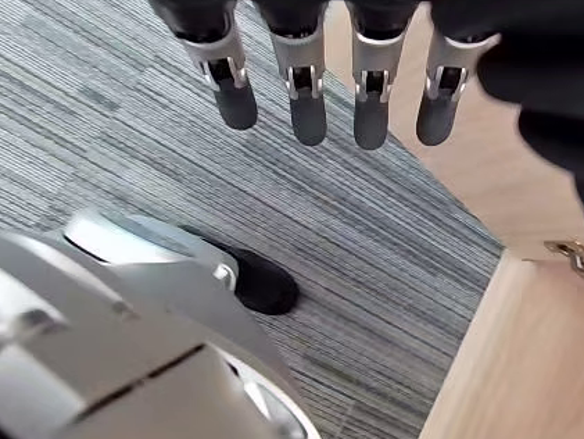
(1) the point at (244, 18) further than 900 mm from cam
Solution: no
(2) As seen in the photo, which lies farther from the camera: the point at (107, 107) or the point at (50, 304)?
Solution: the point at (107, 107)
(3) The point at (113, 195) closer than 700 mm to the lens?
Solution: yes
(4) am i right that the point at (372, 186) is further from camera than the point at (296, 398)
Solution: yes
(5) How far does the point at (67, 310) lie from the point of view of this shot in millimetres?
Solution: 96 mm
